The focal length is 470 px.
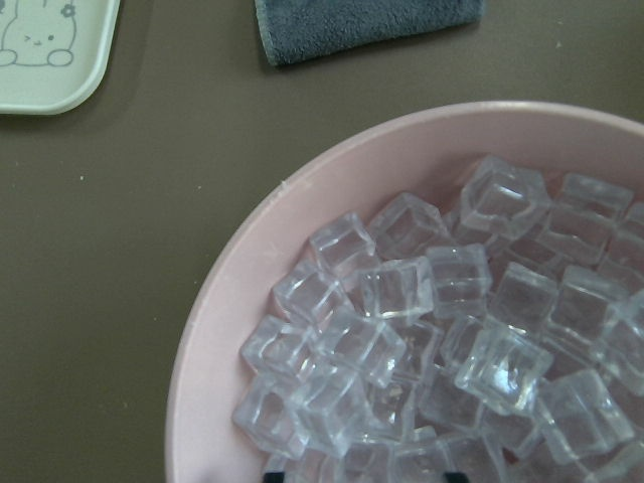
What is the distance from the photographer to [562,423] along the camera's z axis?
163 millimetres

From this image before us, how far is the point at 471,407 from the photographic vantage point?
0.17 metres

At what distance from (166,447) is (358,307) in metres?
0.08

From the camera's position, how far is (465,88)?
25.4 centimetres

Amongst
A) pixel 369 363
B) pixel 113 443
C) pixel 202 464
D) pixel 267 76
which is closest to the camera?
pixel 202 464

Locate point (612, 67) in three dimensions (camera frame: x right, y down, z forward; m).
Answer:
(0.153, -0.091, 0.245)

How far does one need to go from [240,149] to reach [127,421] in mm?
159

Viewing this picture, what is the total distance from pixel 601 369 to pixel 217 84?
240mm

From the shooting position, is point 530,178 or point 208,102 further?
point 208,102

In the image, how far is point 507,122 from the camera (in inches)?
5.95

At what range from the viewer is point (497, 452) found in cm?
17.1

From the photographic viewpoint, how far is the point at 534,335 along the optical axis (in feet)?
0.55

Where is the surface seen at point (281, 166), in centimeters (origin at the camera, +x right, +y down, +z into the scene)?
(-2.4, -4.1, 26.0)

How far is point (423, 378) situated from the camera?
0.18 metres

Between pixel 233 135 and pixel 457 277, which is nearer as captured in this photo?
pixel 457 277

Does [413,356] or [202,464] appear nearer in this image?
[202,464]

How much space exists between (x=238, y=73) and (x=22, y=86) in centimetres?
14.2

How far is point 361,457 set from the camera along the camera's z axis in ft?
0.57

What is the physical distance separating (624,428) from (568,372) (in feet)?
0.08

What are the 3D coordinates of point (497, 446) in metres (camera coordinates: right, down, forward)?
(0.064, 0.076, 0.171)

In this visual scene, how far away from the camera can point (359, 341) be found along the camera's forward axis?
0.578 ft

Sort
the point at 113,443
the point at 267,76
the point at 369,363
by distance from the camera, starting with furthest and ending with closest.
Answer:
the point at 267,76 > the point at 113,443 > the point at 369,363
